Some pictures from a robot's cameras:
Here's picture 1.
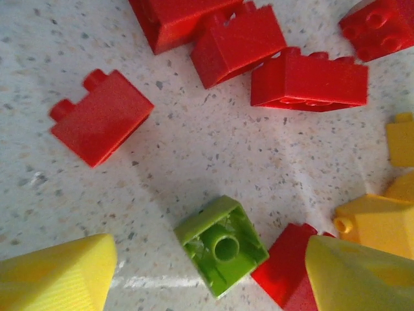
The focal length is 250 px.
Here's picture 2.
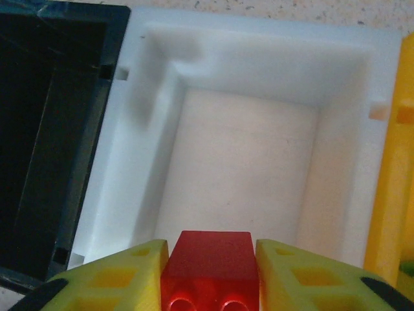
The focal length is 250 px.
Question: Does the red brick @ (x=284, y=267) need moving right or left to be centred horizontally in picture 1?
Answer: Left.

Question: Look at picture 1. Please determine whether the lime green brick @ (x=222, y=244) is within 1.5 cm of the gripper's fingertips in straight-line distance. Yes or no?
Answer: No.

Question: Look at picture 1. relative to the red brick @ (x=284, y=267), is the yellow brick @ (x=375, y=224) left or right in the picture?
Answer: Right.

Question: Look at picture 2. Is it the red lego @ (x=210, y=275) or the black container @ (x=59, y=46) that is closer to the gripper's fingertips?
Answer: The red lego.

